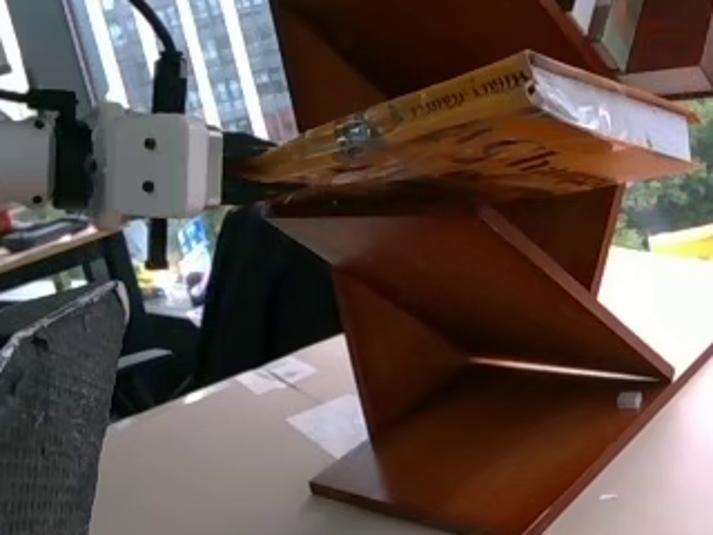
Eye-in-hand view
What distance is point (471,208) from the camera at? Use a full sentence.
Point (471,208) has a depth from the camera of 17.2 in.
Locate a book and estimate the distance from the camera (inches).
(484,128), 12.7 in
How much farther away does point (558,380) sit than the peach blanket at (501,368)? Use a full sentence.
I don't see any peach blanket in this image.
